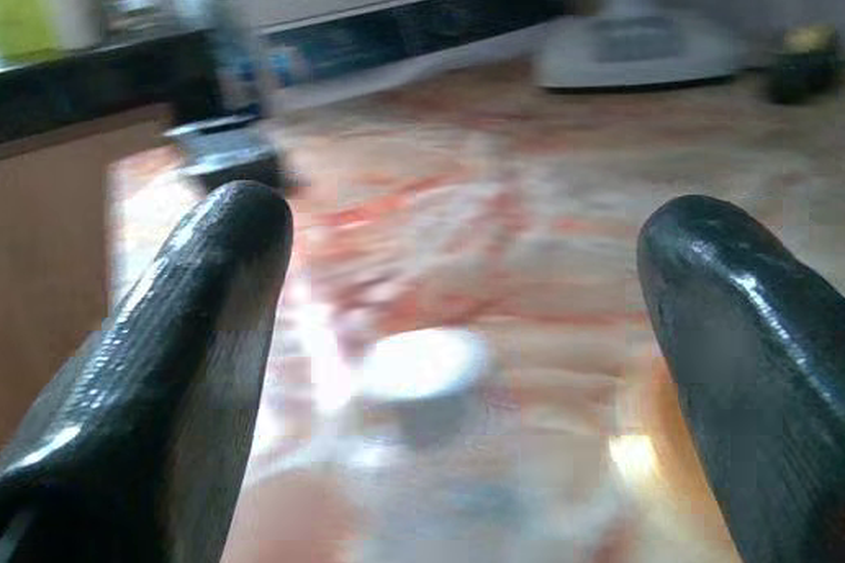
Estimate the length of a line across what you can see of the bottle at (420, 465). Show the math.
True size ≈ 8.3 cm
Edge pixels: (347, 472), (520, 456)
Size in pixels = √((520 - 347)² + (472 - 456)²) = 174 px
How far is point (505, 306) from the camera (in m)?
0.42
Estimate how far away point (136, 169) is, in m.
0.78
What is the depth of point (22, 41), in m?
1.02
